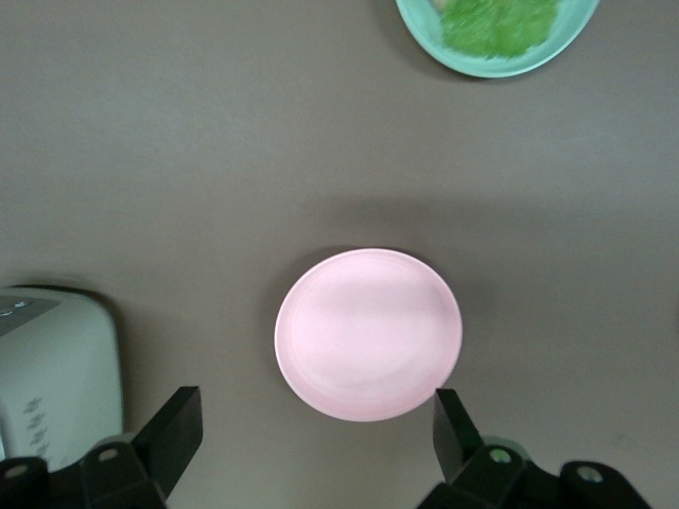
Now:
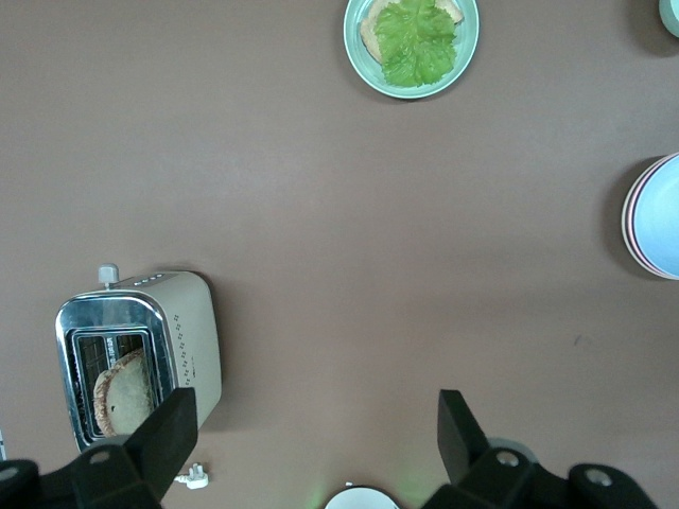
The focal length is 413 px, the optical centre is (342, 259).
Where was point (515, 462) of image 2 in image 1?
on the gripper
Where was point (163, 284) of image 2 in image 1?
[20, 333]
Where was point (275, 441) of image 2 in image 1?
out of view
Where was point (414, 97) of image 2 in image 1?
[479, 74]
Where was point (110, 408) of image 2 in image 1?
out of view
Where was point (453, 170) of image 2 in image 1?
[511, 196]
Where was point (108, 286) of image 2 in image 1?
out of view
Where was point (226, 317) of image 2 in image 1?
[139, 363]
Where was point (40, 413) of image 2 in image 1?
out of view
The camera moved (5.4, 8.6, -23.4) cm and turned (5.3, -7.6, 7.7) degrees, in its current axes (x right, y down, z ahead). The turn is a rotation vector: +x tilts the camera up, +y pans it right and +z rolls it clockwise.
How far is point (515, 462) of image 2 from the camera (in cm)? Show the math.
Match in image 1: it moves with the camera, so can't triangulate
Estimated depth ~ 10.2 cm
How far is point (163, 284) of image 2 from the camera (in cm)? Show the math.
Match in image 1: (20, 333)
Lens distortion: small
Without the rotation = (20, 333) rotated by (-5.3, 7.6, -7.7) degrees = (108, 402)
Parallax in y = 402 - 284 = 118 px
Pixels from centre = 402 - 259 = 143 px
Depth = (focal length * move down - pixels from centre * move ahead) / parallax = (413 * 8.6 - 143 * (-23.4)) / 118 = (3551.8 - (-3346.2)) / 118 = 6898 / 118 = 58.5 cm
